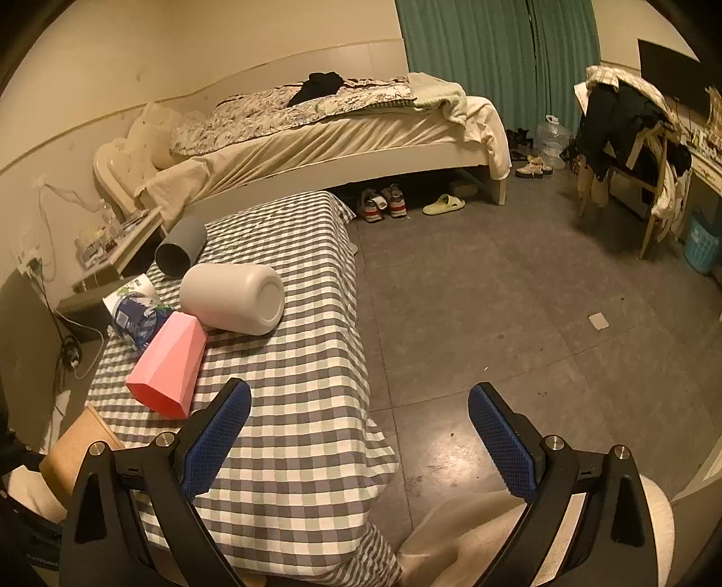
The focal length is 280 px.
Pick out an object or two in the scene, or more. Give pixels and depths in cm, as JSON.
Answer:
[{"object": "pink cup", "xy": [169, 366], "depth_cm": 19.9}]

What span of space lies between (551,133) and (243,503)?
2694 mm

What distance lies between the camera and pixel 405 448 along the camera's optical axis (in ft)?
2.062

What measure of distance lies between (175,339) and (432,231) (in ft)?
4.038

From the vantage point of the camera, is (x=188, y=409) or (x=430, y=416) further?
(x=430, y=416)

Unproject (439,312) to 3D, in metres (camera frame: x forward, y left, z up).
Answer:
(0.920, -0.267, -0.031)

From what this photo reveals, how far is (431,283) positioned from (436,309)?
135mm

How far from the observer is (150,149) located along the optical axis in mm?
1193

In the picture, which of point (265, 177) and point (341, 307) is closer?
point (341, 307)

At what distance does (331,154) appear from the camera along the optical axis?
3.714 feet

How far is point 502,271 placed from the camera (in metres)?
1.004

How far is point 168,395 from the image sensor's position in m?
0.184

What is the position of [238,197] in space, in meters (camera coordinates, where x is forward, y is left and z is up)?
(1.182, 0.592, 0.506)

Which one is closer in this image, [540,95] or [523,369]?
[523,369]

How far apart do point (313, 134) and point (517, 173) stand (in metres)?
1.480

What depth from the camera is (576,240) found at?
107.3 centimetres

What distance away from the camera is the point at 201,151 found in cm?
114.4

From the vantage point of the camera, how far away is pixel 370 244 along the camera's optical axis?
126.3 centimetres
